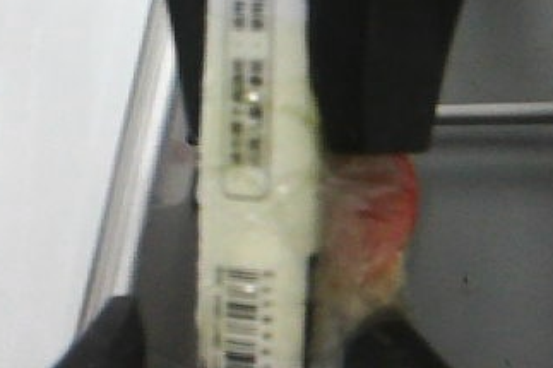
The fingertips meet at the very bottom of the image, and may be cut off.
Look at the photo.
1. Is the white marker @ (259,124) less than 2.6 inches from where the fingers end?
Yep.
